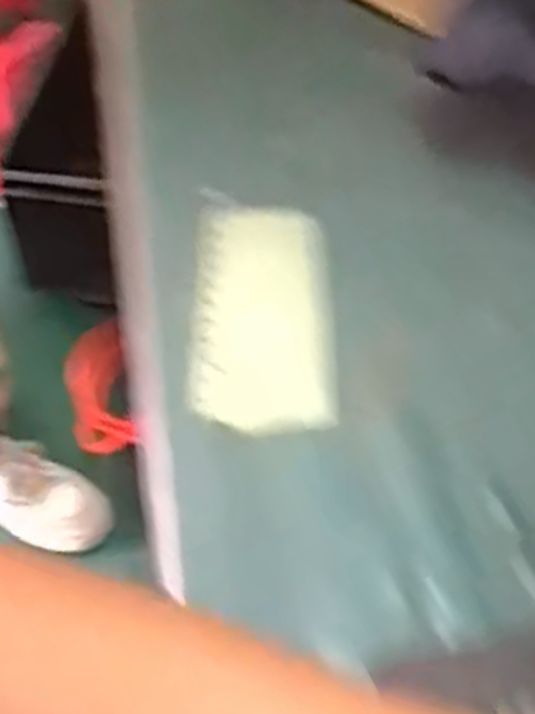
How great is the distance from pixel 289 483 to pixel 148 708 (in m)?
0.18

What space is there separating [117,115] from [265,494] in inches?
10.88

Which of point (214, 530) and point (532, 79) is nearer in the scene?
point (214, 530)

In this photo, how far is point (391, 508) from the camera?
18.27 inches

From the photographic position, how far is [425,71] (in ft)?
1.96

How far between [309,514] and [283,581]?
3.4cm

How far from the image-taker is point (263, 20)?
0.64 metres

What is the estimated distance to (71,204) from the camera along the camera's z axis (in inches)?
56.26

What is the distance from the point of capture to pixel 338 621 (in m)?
0.44

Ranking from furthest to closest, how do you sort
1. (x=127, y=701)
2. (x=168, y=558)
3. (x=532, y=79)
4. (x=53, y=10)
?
(x=53, y=10) → (x=532, y=79) → (x=168, y=558) → (x=127, y=701)

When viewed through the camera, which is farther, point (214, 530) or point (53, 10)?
point (53, 10)

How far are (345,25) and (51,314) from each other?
35.51 inches

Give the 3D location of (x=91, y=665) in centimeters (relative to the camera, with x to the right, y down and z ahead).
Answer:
(-5.5, 9.6, 30.8)

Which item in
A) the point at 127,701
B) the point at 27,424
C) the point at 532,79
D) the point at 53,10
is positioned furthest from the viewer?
the point at 53,10

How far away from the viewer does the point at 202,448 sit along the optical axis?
1.608 feet

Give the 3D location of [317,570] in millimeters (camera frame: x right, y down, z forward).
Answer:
(22, 96, 451)

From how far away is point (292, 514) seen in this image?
1.522 ft

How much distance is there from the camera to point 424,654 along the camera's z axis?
411mm

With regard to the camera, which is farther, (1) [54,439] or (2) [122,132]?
(1) [54,439]

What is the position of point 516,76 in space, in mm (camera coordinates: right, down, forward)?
(136, -153, 583)

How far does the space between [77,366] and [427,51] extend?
2.874 feet

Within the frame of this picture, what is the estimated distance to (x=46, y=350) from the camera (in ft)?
4.59

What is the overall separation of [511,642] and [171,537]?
15.6cm
